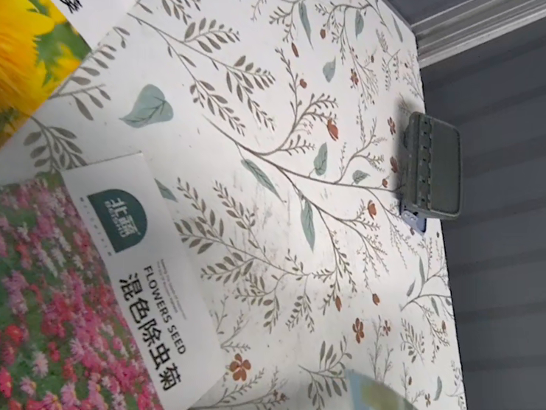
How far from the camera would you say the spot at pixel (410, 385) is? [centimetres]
41.8 cm
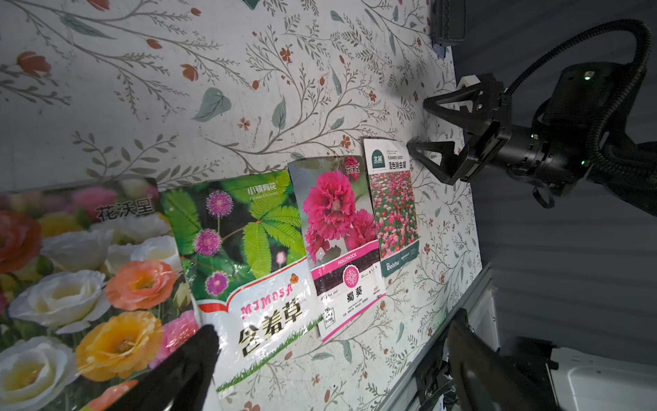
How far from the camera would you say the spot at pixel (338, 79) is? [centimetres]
28.0 cm
